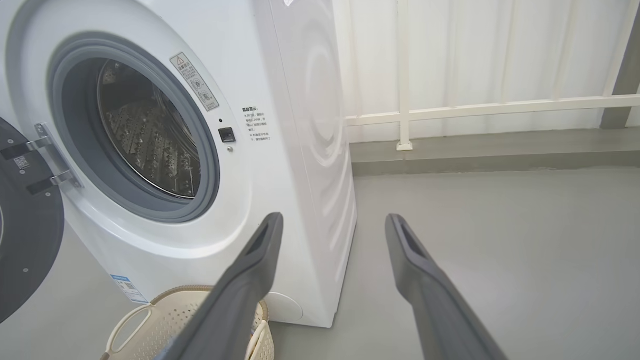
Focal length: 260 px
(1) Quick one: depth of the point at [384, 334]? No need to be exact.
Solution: approximately 54 centimeters
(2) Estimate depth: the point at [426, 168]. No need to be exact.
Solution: approximately 114 centimeters
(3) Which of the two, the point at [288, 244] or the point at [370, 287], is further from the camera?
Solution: the point at [370, 287]
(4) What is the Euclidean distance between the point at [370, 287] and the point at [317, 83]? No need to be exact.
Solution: approximately 51 centimeters
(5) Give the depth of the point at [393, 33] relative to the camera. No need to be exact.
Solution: approximately 113 centimeters
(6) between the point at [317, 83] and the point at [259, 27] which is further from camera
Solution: the point at [317, 83]
